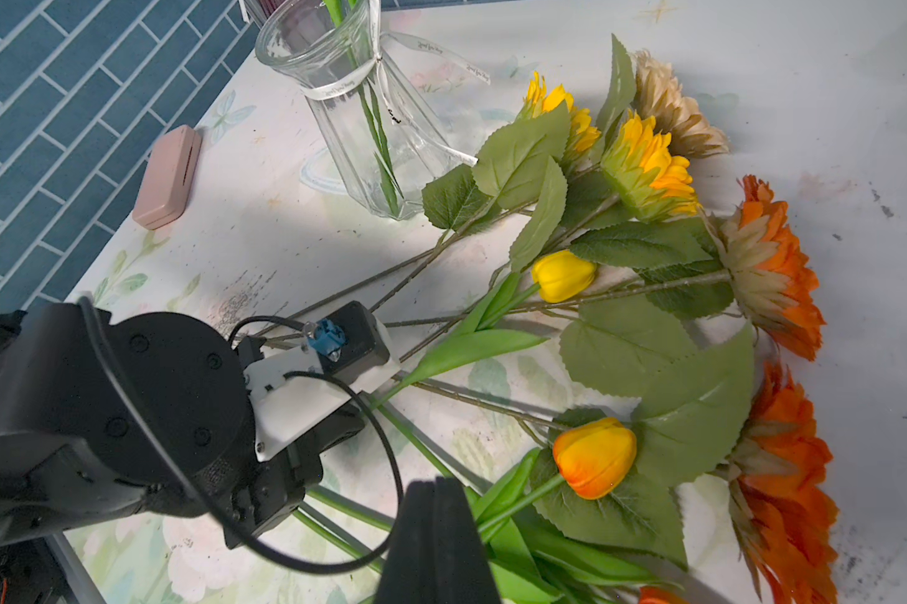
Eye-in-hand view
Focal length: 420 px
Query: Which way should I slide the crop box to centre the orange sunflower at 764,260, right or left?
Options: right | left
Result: right
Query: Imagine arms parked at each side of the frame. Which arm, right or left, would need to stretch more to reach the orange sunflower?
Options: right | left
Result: left
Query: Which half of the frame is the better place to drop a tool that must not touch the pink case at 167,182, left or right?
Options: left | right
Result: right
